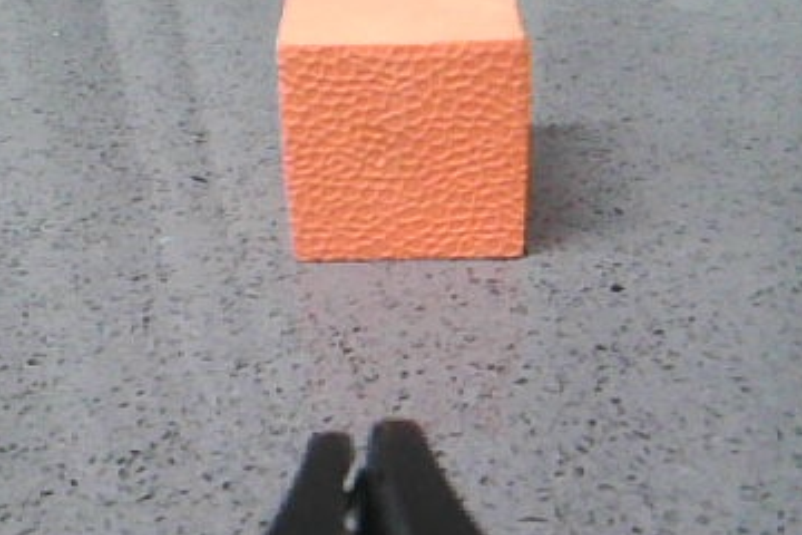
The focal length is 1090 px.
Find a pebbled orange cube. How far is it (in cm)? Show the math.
Pixel: (404, 137)
Edges: (279, 108), (531, 108)
Size in the image = 531 - 279 = 252 px
True size ~ 5.9 cm
Distance = focal length * true size / size in the image = 1090 * 5.9 / 252 = 25.5 cm
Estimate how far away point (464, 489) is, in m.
0.210
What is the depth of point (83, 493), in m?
0.213
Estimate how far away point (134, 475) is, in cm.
21.7
